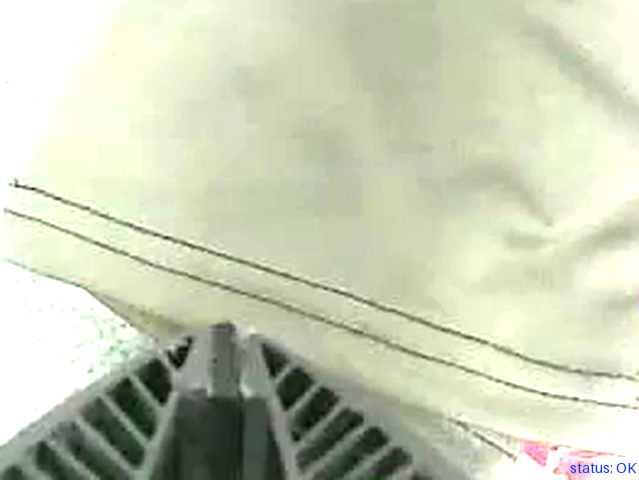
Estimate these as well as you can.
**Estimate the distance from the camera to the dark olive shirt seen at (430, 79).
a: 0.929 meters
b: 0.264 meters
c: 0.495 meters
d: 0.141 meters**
b

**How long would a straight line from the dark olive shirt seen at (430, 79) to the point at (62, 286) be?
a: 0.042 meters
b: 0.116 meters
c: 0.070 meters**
b

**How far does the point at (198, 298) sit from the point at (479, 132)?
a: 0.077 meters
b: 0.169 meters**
a

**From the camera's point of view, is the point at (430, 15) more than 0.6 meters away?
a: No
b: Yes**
a

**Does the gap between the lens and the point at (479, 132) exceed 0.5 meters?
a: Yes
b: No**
b

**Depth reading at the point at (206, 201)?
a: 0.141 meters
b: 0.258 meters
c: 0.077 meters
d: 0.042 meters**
b

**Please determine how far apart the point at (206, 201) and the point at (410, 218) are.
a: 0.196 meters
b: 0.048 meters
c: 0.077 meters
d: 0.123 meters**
b

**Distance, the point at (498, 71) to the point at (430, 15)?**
0.022 meters

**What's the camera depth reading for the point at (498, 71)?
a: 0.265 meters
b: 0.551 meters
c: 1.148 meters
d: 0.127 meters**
a

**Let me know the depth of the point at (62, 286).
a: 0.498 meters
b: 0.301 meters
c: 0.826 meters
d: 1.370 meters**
b

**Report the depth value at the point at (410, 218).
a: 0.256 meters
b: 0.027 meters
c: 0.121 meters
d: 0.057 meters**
a

